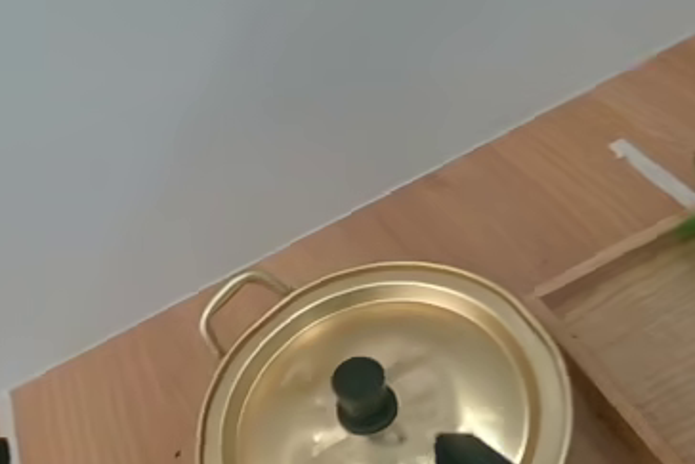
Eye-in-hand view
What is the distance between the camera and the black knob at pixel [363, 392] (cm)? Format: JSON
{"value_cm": 30.8}
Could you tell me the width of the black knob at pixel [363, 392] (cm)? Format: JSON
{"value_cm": 2.5}
